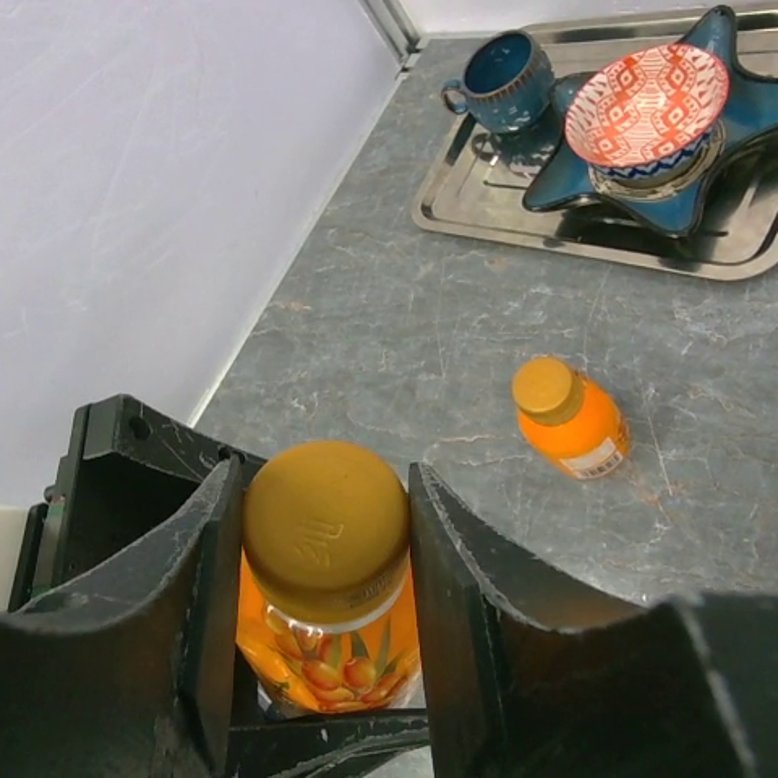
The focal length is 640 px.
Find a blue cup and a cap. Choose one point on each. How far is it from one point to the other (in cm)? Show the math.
Blue cup: pixel (509, 76), depth ≈ 63.0 cm
Cap: pixel (326, 525), depth ≈ 13.1 cm
Gap across the image ≈ 38.3 cm
Depth gap = 63.0 − 13.1 = 49.9 cm
Distance = √(gap across the image² + depth gap²) = √(38.3² + 49.9²) = 62.9 cm
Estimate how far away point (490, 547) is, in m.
0.10
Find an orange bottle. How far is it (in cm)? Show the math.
Pixel: (571, 420)
Edges: (538, 448), (598, 387)
Apparent span = √((598 − 538)² + (448 − 387)²) = 86 px
Actual span ≈ 5.6 cm
Depth = focal length × actual span / apparent span = 640 × 5.6 / 86 = 41.7 cm
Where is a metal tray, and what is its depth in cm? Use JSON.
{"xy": [469, 195], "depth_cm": 64.7}
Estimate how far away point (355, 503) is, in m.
0.13
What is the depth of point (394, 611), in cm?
16.1
